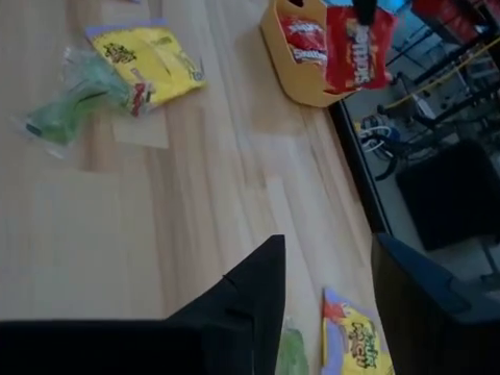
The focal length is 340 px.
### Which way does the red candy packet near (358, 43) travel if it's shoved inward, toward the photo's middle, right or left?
left

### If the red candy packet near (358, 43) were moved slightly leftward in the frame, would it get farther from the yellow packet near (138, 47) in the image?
no

